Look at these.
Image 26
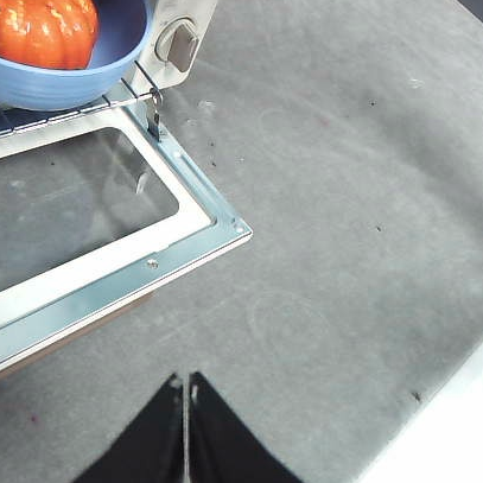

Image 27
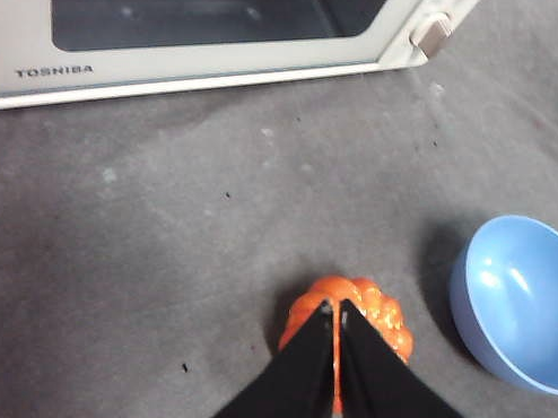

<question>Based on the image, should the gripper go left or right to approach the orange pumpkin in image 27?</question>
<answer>right</answer>
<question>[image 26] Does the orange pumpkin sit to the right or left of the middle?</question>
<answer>left</answer>
